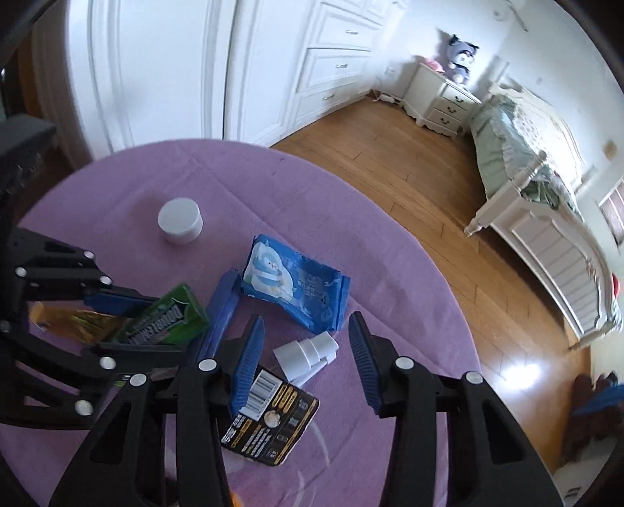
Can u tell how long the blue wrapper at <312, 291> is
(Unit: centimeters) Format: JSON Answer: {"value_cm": 7.0}
